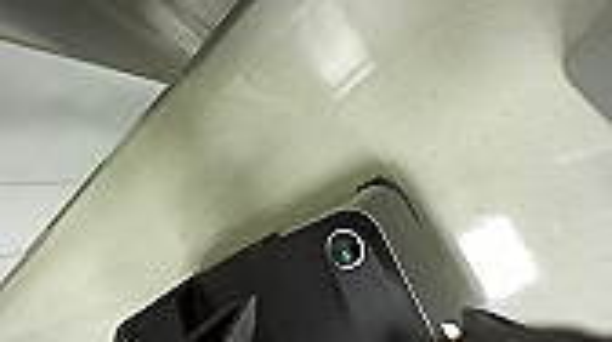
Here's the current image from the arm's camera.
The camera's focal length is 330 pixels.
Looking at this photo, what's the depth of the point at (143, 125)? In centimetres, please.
105 cm.
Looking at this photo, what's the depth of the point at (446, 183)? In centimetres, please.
65 cm.
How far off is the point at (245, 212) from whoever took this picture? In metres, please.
0.87 m.
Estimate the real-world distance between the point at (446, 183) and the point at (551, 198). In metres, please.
0.17 m.
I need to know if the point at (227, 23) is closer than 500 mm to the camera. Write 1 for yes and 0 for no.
0
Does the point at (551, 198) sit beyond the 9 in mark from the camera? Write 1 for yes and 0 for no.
1
